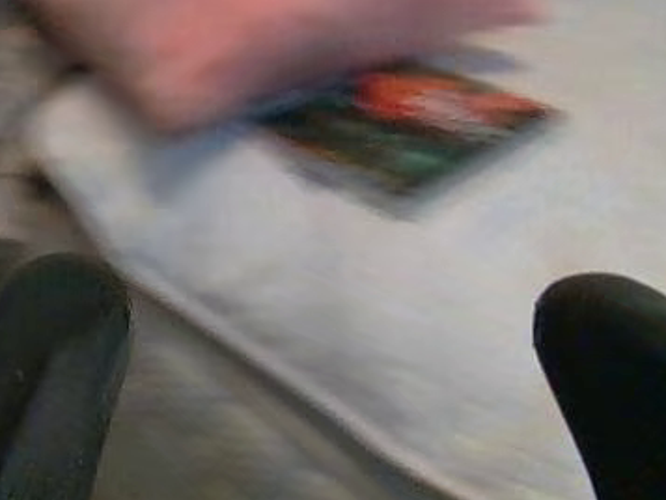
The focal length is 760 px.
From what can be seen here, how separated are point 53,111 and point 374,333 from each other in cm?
31.2

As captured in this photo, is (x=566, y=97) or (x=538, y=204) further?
(x=566, y=97)

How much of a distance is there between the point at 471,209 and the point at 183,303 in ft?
0.627

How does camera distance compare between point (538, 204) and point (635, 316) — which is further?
point (538, 204)

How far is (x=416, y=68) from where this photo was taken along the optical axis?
64.2cm

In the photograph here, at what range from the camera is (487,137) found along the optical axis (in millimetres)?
554

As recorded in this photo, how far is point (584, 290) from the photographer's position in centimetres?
9.7

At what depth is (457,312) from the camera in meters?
0.421

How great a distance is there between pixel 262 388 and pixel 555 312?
0.362m

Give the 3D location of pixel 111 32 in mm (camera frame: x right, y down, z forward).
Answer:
(-149, -146, 499)

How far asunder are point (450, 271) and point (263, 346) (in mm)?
117

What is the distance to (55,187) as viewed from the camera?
53.1cm

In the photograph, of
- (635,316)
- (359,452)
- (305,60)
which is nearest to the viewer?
(635,316)

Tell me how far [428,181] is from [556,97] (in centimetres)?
21.1

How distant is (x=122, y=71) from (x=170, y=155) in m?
0.066

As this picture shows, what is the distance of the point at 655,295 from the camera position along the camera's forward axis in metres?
0.093

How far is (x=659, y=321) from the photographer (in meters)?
0.085

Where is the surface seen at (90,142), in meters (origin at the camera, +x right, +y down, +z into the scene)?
(-0.172, -0.076, 0.527)

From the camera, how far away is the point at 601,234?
1.569 feet

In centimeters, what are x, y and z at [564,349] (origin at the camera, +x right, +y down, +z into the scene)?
(3.0, 1.3, 10.0)

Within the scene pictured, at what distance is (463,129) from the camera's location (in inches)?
21.86

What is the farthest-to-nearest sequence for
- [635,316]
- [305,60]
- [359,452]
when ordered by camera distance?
[305,60], [359,452], [635,316]

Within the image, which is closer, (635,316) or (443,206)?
(635,316)
